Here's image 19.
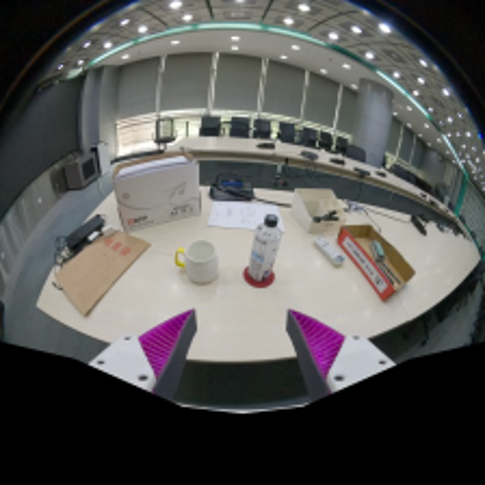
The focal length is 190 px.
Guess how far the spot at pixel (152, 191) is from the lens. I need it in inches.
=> ~23.1 inches
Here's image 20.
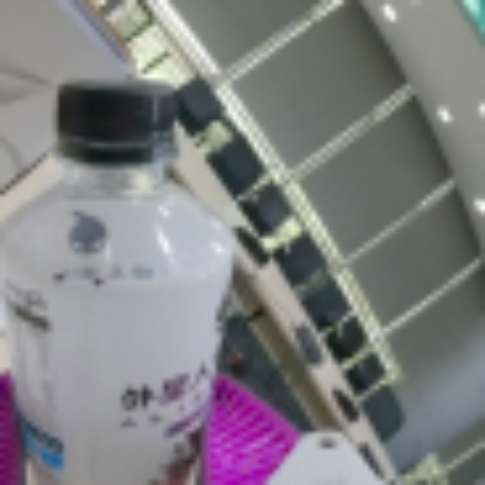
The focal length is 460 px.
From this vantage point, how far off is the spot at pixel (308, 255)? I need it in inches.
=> ~201.6 inches
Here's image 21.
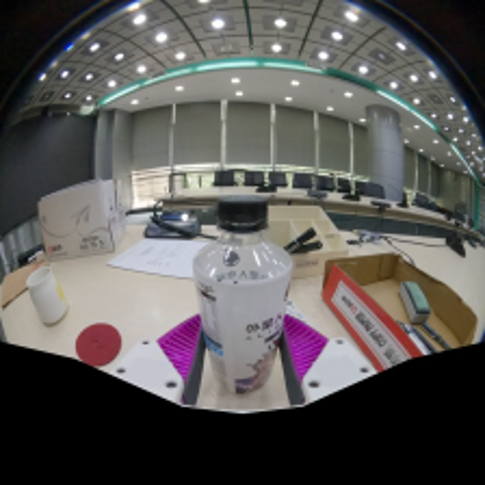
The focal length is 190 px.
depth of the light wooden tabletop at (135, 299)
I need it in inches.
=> ~11.6 inches
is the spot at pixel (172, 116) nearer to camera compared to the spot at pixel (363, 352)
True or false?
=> false
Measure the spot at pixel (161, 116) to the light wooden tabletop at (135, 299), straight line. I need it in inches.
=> ~218.7 inches
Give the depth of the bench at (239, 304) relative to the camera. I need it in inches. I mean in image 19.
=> ~18.2 inches
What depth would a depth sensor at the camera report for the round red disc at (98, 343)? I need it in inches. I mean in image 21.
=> ~7.1 inches
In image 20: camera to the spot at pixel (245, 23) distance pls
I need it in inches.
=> ~183.3 inches
